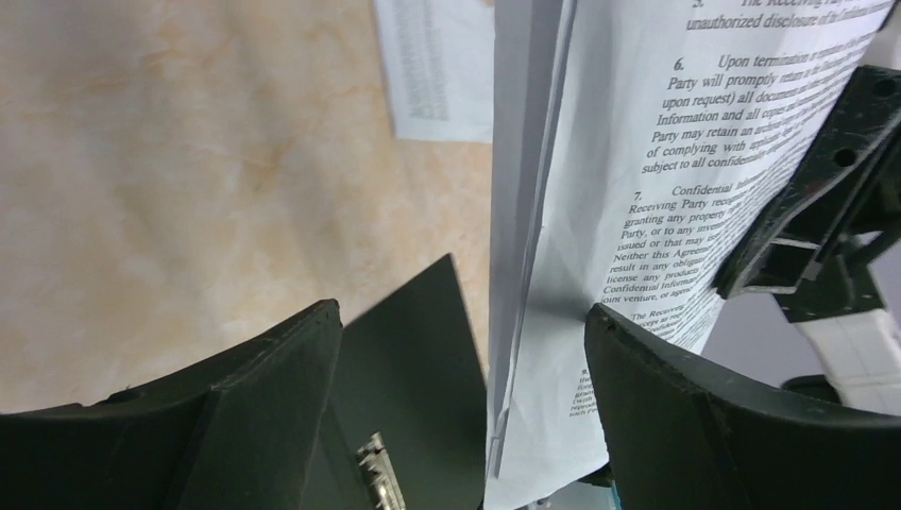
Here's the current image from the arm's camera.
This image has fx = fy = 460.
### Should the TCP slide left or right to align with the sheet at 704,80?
Hmm, right.

